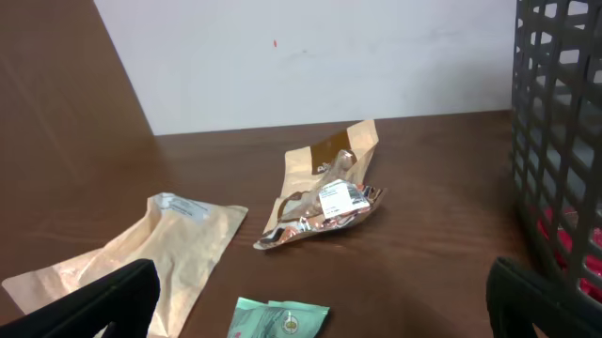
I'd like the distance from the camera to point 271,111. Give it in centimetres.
65.5 cm.
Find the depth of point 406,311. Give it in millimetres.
260 mm.
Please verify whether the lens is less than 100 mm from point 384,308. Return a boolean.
False
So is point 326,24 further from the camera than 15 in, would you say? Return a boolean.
True
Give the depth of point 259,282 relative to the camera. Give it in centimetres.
31.5 cm.
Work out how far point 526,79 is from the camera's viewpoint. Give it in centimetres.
25.6 cm.
